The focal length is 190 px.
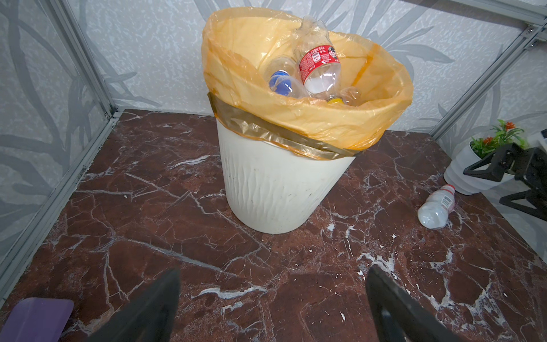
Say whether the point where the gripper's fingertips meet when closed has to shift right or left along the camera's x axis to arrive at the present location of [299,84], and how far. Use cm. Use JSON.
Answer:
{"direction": "right", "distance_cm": 3.4}

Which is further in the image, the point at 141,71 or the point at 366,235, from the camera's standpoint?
the point at 141,71

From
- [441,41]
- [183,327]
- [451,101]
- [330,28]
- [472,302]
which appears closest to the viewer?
[183,327]

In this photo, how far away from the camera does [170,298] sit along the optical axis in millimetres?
86

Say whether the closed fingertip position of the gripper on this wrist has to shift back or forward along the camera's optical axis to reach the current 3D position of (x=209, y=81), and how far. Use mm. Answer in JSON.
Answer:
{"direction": "forward", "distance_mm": 121}

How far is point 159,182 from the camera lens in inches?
17.10

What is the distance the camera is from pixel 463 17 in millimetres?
523

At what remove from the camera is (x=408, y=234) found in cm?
46.7

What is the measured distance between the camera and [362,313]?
1.131 ft

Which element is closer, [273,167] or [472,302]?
[273,167]

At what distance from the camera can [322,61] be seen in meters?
0.28

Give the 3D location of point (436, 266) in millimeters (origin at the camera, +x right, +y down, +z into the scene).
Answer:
(369, 203, 429)

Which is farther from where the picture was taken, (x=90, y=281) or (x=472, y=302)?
(x=472, y=302)

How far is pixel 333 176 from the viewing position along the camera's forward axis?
272 mm

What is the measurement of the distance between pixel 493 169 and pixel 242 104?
470 mm

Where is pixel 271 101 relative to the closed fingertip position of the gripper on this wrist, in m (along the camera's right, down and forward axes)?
(-0.001, -0.108, 0.077)

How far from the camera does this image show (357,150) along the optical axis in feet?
0.73

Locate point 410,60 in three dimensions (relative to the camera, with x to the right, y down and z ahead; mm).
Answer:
(430, -317, 595)

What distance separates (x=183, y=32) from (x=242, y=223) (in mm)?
461

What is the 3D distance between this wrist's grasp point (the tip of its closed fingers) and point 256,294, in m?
0.28

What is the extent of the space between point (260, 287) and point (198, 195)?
22.3cm

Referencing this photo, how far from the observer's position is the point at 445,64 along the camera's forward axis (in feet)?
2.01

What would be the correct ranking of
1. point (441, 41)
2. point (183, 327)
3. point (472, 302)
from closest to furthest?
1. point (183, 327)
2. point (472, 302)
3. point (441, 41)

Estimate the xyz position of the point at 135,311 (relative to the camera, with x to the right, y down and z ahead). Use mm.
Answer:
(-48, 47, 67)

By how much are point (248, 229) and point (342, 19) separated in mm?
547

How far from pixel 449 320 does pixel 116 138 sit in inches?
32.38

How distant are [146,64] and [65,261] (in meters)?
0.46
